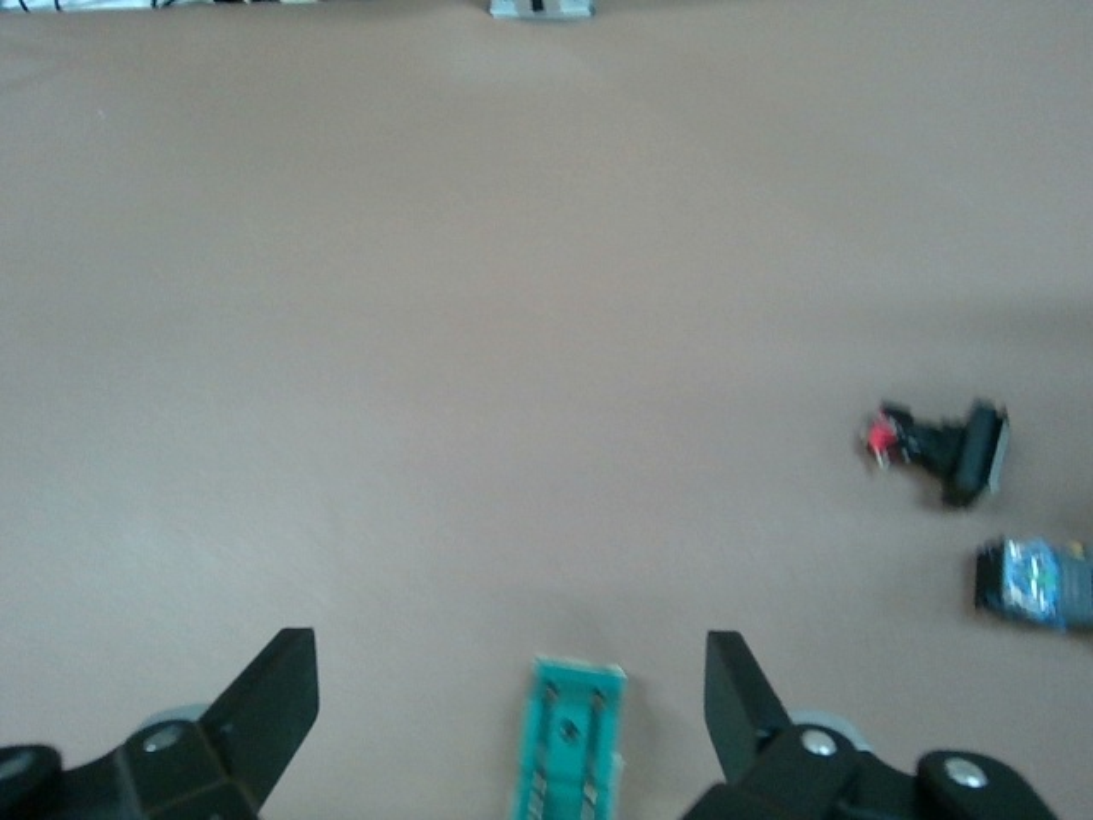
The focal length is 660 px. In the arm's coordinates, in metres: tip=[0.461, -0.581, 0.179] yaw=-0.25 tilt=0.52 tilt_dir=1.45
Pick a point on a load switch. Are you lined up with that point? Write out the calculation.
Load switch: pixel (572, 747)
Spot straight below the gripper: (557, 688)
Error right in the picture: about 0.006 m
Error up in the picture: about -0.024 m
Picture right, in the arm's axes = (cos(yaw), sin(yaw)) = (cos(-0.25), sin(-0.25)) = (0.969, -0.247)
Picture up, in the arm's axes = (-sin(yaw), cos(yaw)) = (0.247, 0.969)
Move = error right * picture right + error up * picture up = 0.006 * (0.969, -0.247) + (-0.024) * (0.247, 0.969) = (0.000, -0.025) m
Goal = tip + move = (0.461, -0.581) + (0.000, -0.025) = (0.461, -0.606) m
Distance to move = sqrt(0.000^2 + (-0.025)^2) = 0.025 m
Lined up (within 0.02 m)? 0.025 >= 0.02, so no
